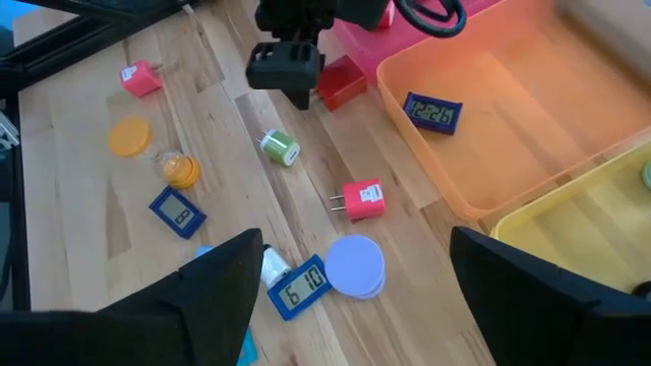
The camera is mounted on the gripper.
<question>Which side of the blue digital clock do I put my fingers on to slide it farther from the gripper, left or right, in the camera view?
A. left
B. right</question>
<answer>B.</answer>
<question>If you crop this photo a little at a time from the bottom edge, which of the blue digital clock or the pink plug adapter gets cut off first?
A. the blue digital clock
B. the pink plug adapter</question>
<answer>A.</answer>
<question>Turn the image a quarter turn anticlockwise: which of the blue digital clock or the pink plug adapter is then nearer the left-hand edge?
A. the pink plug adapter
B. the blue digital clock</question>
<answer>A.</answer>
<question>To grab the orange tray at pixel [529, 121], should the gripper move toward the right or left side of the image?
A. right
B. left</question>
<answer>A.</answer>
